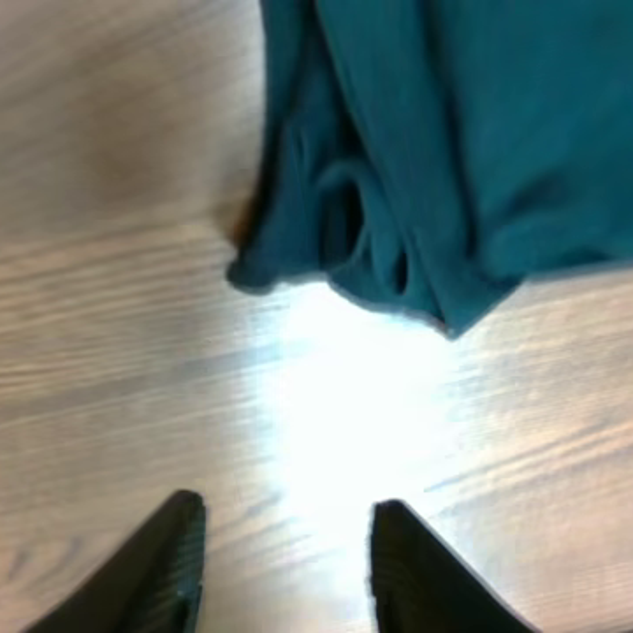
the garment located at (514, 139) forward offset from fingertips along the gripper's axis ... 6.2 inches
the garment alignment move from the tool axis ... right by 3.4 inches / up by 1.5 inches
